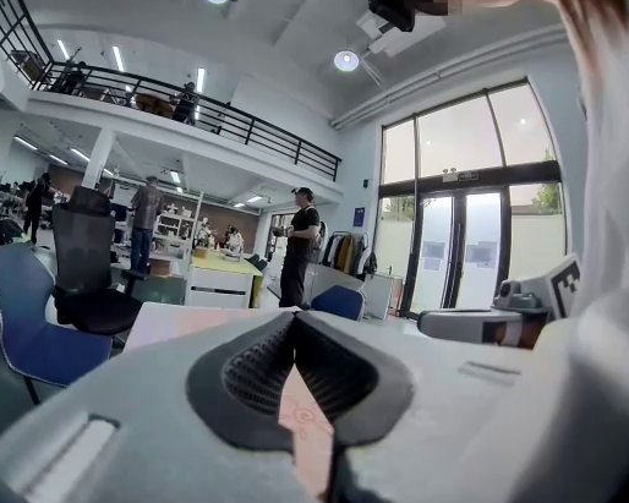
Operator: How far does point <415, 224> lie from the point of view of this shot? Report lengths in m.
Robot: 3.42
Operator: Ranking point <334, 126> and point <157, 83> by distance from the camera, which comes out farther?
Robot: point <334, 126>
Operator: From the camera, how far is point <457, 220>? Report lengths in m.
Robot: 2.90
